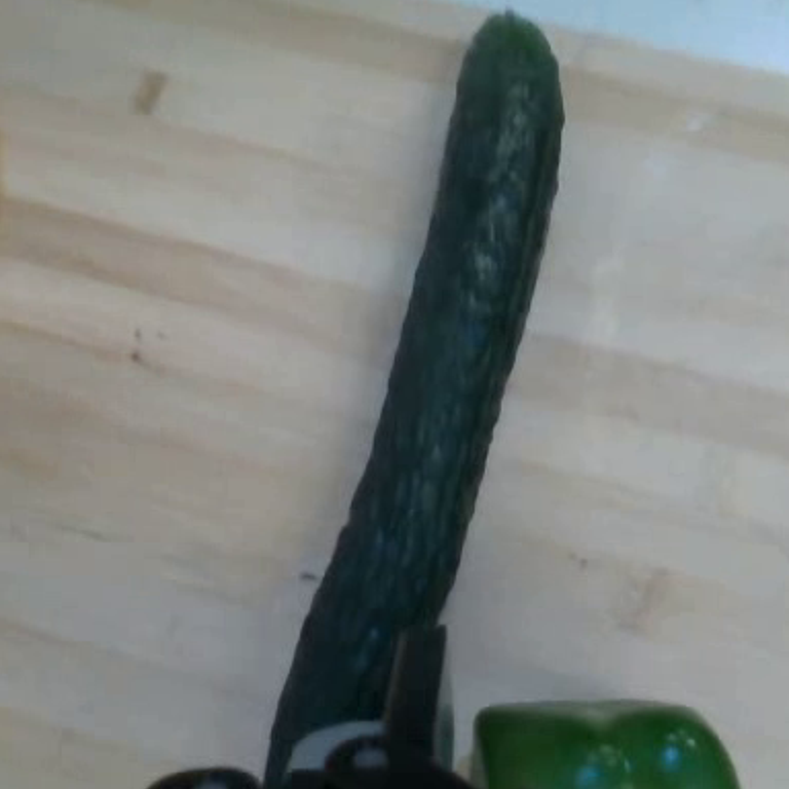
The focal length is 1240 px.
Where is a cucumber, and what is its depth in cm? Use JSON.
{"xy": [387, 582], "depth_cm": 33.2}
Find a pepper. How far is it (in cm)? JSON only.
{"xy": [642, 771], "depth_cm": 26.6}
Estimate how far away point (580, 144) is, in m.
0.46
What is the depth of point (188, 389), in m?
0.40
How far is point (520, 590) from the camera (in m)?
0.38
